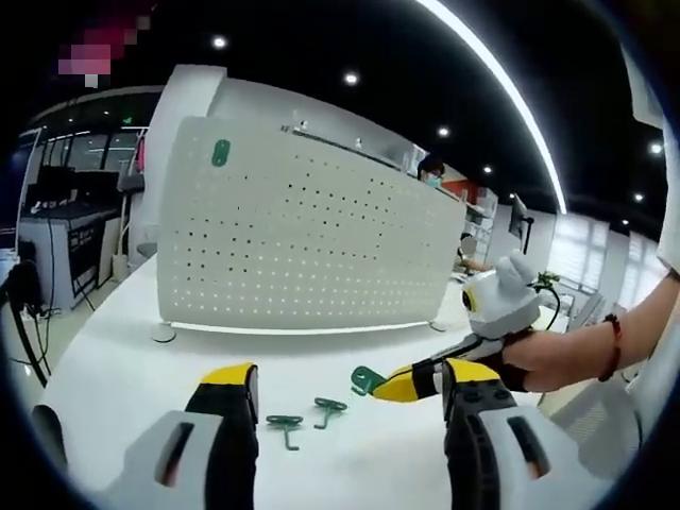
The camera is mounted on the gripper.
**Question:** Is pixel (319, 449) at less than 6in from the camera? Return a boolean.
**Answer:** false

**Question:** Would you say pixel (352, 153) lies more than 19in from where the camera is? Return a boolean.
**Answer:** false

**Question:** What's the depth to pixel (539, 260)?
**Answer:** Estimated at 400.2cm.

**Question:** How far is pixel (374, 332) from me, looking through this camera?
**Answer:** Pixel (374, 332) sits about 52.3cm away.

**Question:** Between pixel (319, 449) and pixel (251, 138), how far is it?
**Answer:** I'd say 44.9cm.

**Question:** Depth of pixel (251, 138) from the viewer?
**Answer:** 30.4cm from the camera.

